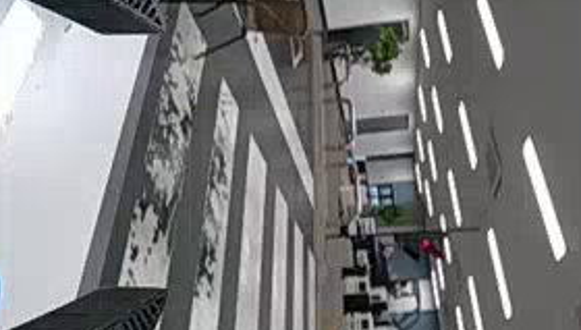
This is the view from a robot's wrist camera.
Question: How far off is the spot at pixel (x=212, y=44) from whoever took this picture? Use meters. Answer in JSON.
Answer: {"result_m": 3.26}

Question: I'd like to know which is nearer the camera: the spot at pixel (x=285, y=283) or the spot at pixel (x=227, y=225). Answer in JSON.
Answer: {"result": "spot at pixel (x=227, y=225)"}

Question: depth from camera for the spot at pixel (x=542, y=152)
Use meters. Answer in JSON.
Answer: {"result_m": 4.22}

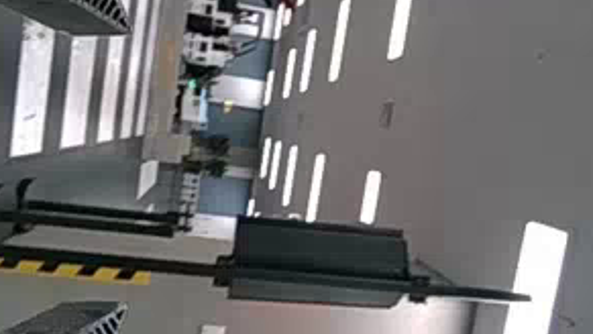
Question: How far off is the spot at pixel (x=247, y=3) from whoever took this picture? Use meters. Answer in JSON.
Answer: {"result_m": 11.26}

Question: I'd like to know which is nearer the camera: the spot at pixel (x=322, y=11) or the spot at pixel (x=481, y=255). Answer in JSON.
Answer: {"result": "spot at pixel (x=481, y=255)"}

Question: depth from camera for the spot at pixel (x=567, y=51)
Use meters. Answer in JSON.
Answer: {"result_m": 2.22}

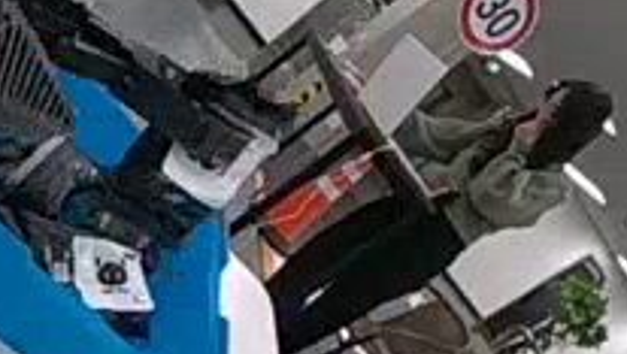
Question: How far off is the spot at pixel (x=510, y=13) from whoever took this picture? Use meters. Answer in JSON.
Answer: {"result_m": 3.57}

Question: I'd like to know which is nearer the camera: the spot at pixel (x=189, y=352) or the spot at pixel (x=80, y=352). Answer in JSON.
Answer: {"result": "spot at pixel (x=80, y=352)"}

Question: depth from camera for the spot at pixel (x=128, y=80)
Use meters. Answer in JSON.
Answer: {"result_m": 0.39}

